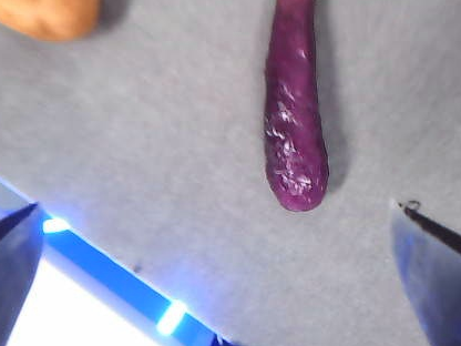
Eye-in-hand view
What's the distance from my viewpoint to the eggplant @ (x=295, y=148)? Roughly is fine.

316 millimeters.

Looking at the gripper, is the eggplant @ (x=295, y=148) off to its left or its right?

Right.

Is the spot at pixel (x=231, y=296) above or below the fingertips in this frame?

Below.

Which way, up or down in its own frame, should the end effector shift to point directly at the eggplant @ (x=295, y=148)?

Down.

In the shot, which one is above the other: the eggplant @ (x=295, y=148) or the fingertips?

The eggplant @ (x=295, y=148).

